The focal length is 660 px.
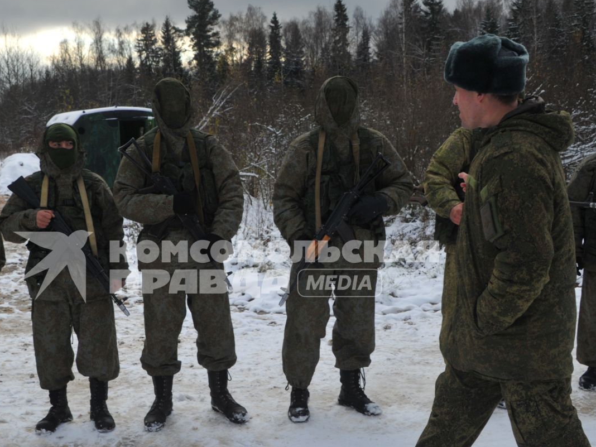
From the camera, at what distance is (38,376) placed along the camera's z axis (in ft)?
13.3

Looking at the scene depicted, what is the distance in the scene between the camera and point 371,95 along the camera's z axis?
1486 centimetres

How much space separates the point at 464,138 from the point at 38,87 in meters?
56.6

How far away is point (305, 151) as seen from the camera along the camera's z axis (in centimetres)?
432

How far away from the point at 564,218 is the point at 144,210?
2416 millimetres

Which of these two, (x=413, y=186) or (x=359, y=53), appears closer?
(x=413, y=186)

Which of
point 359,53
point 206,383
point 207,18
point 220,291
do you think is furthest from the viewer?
point 359,53

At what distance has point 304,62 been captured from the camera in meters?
54.6

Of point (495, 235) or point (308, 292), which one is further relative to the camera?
point (308, 292)

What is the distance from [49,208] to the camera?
12.9 feet

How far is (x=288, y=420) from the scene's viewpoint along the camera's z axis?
415 centimetres

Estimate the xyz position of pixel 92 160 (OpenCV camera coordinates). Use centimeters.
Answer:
(-427, -132, 1351)

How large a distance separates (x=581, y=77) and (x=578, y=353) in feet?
34.3

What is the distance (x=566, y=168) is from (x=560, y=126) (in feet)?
34.8

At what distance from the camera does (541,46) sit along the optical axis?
3959 cm

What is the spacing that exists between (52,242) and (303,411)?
1895 mm

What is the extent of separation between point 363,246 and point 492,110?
1.86 m

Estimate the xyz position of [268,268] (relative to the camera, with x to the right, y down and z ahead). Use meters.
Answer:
(-0.39, 0.59, 8.64)

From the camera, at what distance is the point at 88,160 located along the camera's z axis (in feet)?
43.9

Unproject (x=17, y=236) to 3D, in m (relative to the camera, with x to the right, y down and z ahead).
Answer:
(-1.74, 0.07, 3.94)

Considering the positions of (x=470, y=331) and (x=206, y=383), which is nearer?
(x=470, y=331)

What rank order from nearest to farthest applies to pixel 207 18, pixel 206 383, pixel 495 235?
1. pixel 495 235
2. pixel 206 383
3. pixel 207 18

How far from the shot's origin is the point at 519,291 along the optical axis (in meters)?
2.32
